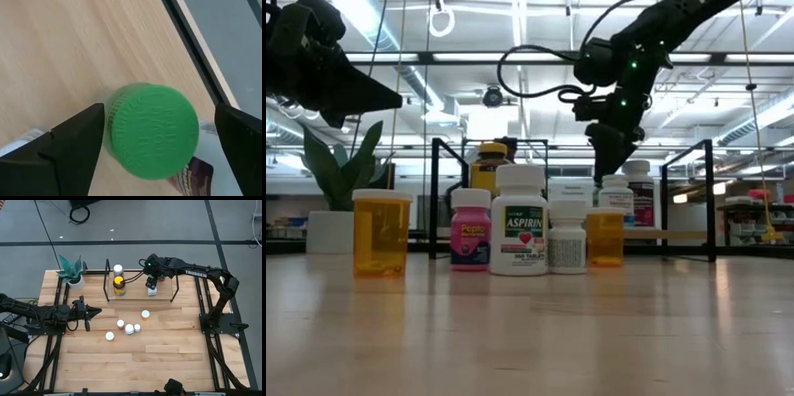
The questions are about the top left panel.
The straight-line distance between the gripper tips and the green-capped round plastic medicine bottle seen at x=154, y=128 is 0.013 m.
